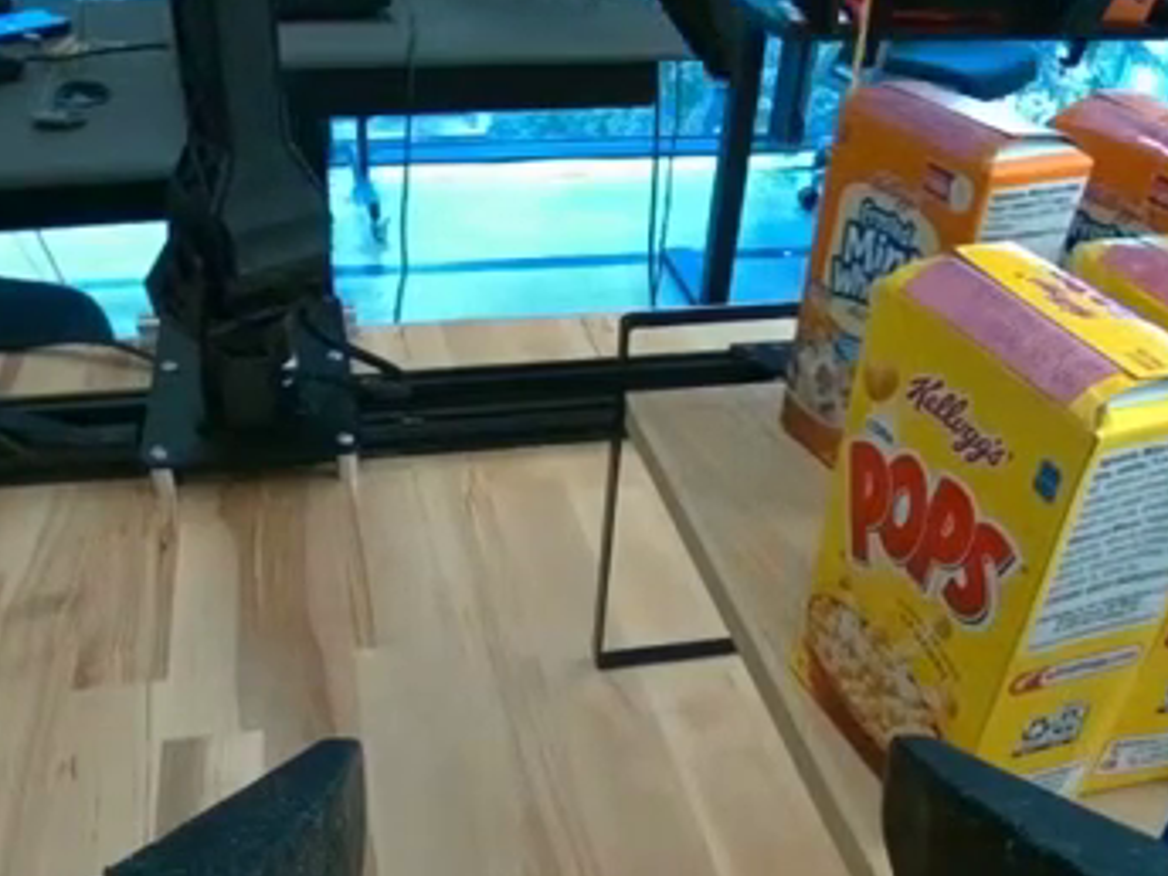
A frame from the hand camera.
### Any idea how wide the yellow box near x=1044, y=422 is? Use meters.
approximately 0.079 m

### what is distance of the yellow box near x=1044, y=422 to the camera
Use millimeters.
approximately 210 mm

